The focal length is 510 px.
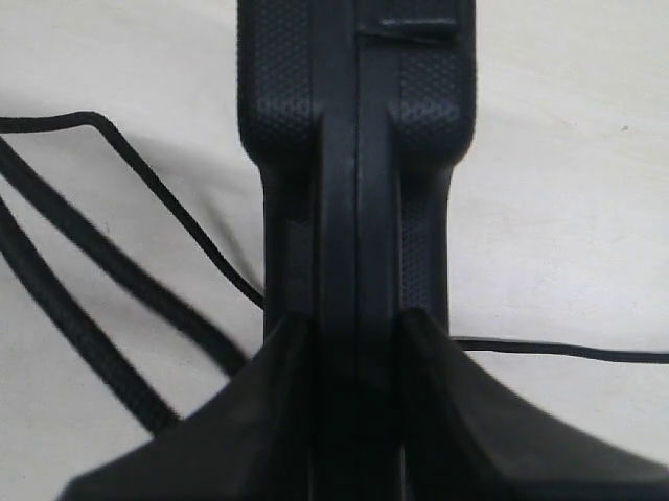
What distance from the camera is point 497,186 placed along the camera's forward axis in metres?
0.325

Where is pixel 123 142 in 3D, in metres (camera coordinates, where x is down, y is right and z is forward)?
(-0.052, -0.129, 0.320)

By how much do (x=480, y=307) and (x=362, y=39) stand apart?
0.798 ft

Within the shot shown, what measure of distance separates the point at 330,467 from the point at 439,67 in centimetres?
8.9

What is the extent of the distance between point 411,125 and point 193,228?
0.232 metres

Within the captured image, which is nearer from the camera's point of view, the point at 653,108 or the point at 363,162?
the point at 363,162

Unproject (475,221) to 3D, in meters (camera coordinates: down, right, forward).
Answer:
(-0.003, 0.089, 0.324)

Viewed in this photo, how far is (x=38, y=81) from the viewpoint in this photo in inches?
12.61

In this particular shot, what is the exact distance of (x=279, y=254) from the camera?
134 mm

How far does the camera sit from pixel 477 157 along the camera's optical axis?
32.5 cm

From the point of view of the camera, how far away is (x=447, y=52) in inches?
4.56

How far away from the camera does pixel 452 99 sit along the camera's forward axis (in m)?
0.115

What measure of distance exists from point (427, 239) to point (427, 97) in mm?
38

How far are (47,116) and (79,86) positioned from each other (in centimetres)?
2.7

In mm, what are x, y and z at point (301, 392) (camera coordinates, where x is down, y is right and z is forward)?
(33, -6, 100)

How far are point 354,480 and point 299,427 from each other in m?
0.019

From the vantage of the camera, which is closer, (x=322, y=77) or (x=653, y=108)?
(x=322, y=77)

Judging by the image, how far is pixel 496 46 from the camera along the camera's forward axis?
1.071ft

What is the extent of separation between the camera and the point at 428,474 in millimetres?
91

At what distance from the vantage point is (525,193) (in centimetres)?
32.5
